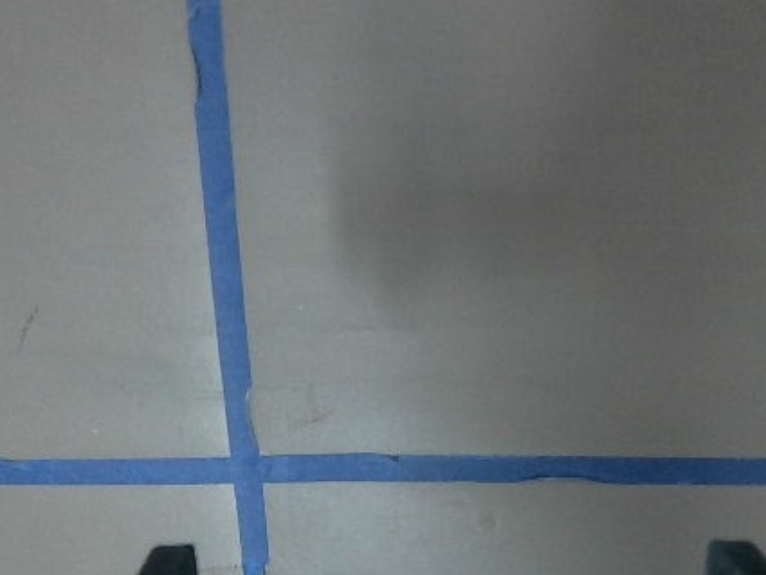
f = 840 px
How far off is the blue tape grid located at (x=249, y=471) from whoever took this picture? 289 mm
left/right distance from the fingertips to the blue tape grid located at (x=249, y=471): left: 62 mm
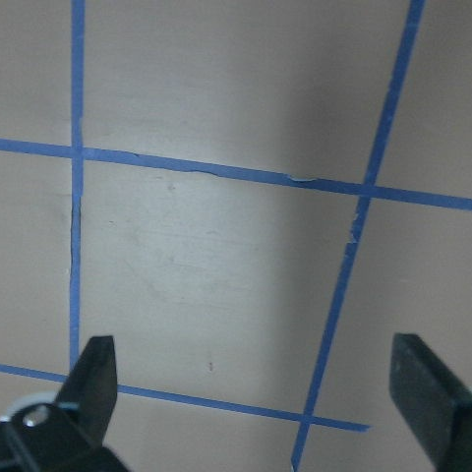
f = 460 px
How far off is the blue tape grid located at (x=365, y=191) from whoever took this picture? 370 mm
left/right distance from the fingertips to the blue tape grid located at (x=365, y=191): right: 101 mm
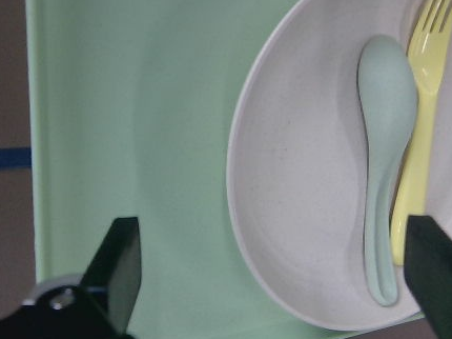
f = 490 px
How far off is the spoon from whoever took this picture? 250 mm
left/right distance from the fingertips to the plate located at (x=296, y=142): right: 17 mm
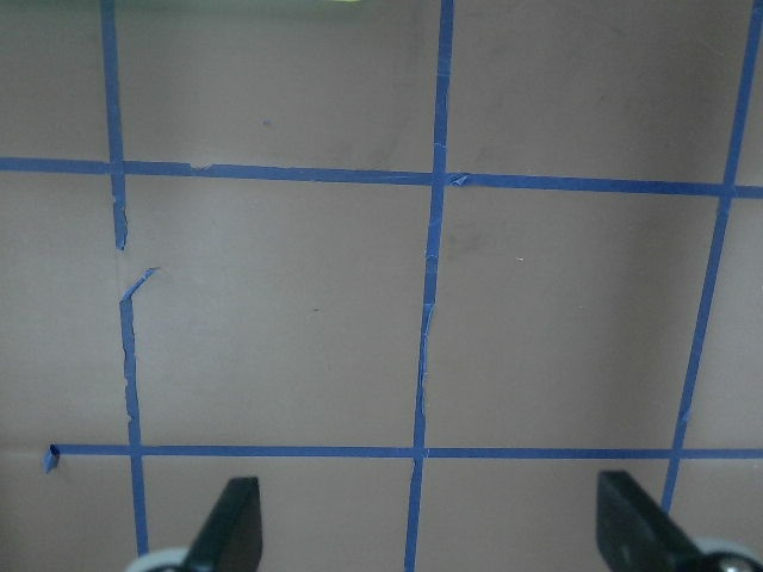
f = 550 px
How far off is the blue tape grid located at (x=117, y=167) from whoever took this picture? 413 mm
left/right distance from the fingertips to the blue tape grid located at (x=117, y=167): left: 214 mm
